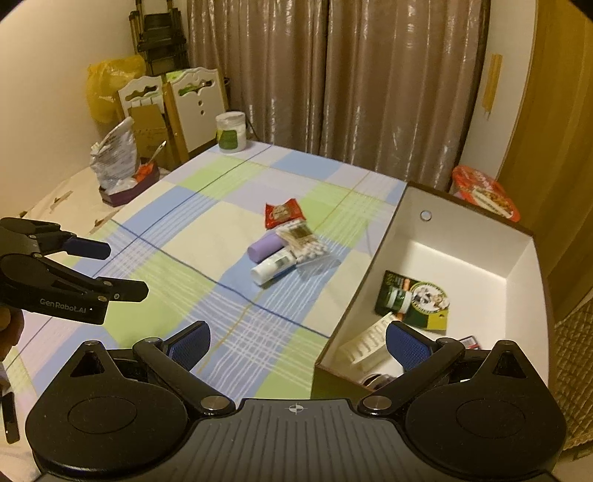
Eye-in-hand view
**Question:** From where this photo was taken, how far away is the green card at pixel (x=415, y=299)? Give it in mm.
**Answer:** It's roughly 384 millimeters from the lens.

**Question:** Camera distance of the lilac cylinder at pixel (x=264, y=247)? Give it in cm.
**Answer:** That's 43.1 centimeters.

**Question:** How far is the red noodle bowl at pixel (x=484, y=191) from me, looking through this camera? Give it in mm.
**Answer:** Around 447 millimeters.

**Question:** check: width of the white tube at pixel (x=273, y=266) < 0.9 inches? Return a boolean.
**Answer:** false

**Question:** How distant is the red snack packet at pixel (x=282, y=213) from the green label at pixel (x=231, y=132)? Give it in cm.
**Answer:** That's roughly 34.9 centimeters.

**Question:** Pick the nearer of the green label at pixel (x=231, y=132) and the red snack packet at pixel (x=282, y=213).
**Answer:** I'd say the red snack packet.

